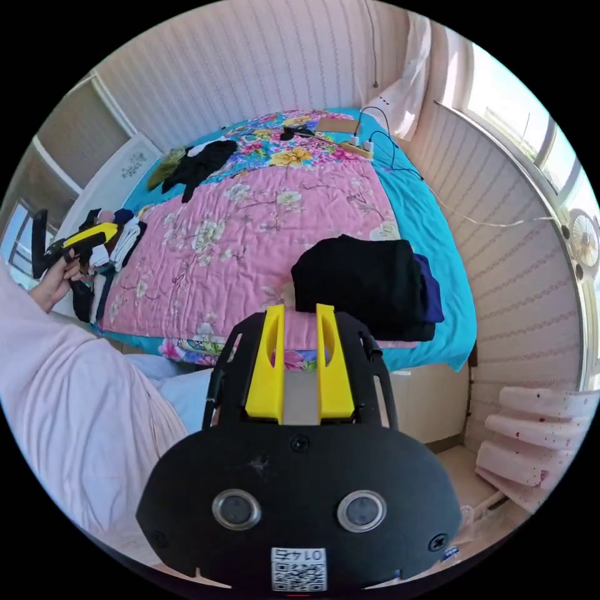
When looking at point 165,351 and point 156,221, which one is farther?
point 156,221

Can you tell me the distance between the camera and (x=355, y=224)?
597 millimetres

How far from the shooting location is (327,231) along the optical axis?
0.61m

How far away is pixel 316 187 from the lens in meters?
0.67

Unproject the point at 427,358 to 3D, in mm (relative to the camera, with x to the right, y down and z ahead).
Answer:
(438, 178, 503)

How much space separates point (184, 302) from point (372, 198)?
0.87 metres

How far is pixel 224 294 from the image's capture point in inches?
23.10

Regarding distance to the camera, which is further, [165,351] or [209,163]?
[209,163]

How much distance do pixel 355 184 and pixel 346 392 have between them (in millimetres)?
860

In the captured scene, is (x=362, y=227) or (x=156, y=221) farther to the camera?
(x=156, y=221)

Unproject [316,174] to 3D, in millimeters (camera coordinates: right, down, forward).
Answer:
(70, -641, 707)

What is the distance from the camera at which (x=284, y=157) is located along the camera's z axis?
0.78 m

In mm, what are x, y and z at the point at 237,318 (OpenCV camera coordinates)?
(-209, 37, 550)

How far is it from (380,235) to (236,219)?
1.947 feet

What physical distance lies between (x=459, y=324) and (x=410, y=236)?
35.8 cm

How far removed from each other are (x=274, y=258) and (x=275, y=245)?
0.06 metres

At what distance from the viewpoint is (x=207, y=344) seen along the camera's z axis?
57.2 centimetres

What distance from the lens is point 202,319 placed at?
22.78 inches

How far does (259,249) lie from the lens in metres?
0.62

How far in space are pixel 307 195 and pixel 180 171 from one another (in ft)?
3.54

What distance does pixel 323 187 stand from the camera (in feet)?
2.20
